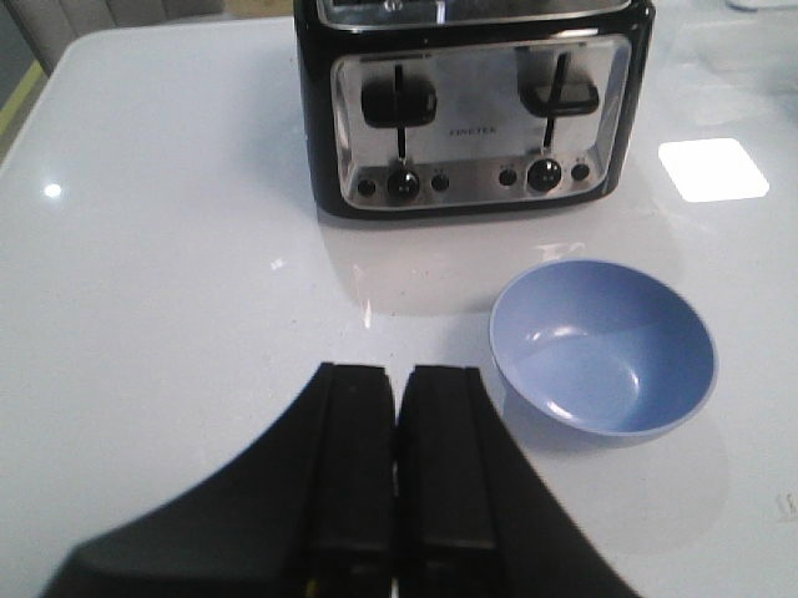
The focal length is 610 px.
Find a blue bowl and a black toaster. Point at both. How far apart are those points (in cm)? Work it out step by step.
Blue bowl: pixel (596, 343), depth ≈ 43.2 cm
Black toaster: pixel (444, 105), depth ≈ 44.9 cm
Gap in the image plane ≈ 20.2 cm
Depth gap = 44.9 − 43.2 = 1.7 cm
Distance = √(gap in the image plane² + depth gap²) = √(20.2² + 1.7²) = 20.3 cm
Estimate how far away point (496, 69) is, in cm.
43.0
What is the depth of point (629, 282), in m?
0.416
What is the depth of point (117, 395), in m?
0.425
